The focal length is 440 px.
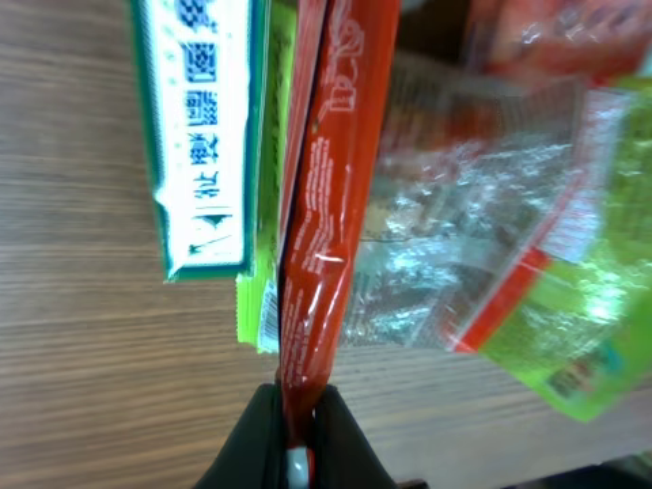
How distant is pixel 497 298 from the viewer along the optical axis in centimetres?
14.3

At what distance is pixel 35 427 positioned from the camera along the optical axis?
0.190 m

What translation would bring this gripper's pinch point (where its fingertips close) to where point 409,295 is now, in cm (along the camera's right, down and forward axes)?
(3.3, -1.8, 5.0)

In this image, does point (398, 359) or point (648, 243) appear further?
point (398, 359)

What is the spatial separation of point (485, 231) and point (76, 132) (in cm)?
12.2

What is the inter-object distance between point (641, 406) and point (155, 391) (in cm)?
43.4

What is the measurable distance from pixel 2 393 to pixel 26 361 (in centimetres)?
2.1

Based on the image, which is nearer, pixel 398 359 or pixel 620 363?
pixel 620 363

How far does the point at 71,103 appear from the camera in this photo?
120mm

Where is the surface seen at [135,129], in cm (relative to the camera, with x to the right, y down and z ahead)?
(-5.8, -3.5, 12.9)

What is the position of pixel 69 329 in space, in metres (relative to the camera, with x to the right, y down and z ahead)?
(-0.099, 0.033, 0.165)

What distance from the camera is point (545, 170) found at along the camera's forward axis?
0.114m

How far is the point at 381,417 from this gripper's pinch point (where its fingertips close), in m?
0.201

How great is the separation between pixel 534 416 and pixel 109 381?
0.314 metres

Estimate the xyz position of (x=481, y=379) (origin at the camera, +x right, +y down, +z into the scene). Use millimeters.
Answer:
(100, 87, 289)

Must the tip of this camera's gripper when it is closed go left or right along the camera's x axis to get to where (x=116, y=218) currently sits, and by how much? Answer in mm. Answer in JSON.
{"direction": "left", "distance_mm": 65}

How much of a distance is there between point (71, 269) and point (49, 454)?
0.115 metres

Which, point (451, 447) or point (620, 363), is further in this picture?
point (451, 447)

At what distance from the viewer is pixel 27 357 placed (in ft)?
0.544

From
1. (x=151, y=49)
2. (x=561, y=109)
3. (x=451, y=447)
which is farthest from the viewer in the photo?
(x=451, y=447)

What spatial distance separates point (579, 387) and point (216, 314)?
141 mm

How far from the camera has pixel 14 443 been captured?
0.191 m

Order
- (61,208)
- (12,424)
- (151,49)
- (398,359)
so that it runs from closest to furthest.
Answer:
1. (151,49)
2. (61,208)
3. (12,424)
4. (398,359)

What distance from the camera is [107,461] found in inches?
8.69

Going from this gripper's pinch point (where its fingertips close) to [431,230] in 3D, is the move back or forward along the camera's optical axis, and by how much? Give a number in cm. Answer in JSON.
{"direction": "forward", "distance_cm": 3.2}

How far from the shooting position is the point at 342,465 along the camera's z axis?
0.200 feet

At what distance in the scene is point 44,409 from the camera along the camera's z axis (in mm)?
185
